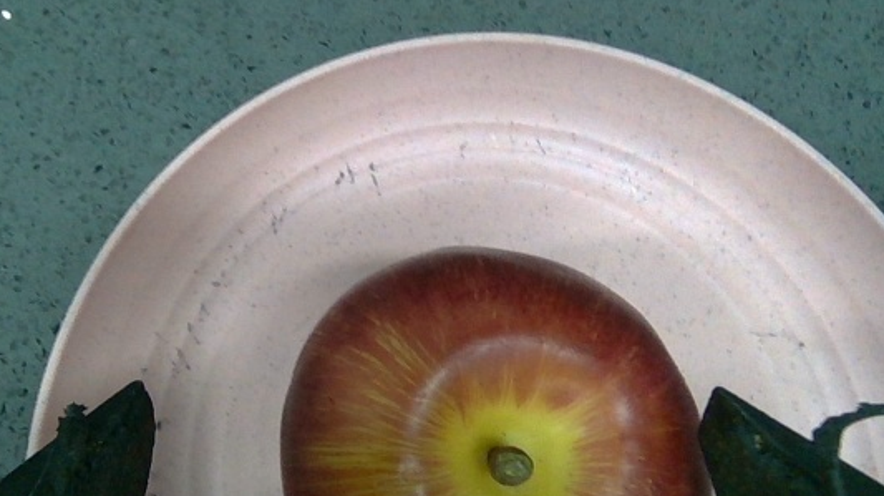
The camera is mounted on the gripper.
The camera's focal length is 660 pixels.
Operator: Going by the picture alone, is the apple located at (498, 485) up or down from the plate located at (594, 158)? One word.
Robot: down
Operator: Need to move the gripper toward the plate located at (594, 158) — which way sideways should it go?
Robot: right
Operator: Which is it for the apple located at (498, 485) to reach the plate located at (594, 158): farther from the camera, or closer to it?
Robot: farther
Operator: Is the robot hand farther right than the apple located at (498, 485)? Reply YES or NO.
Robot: NO
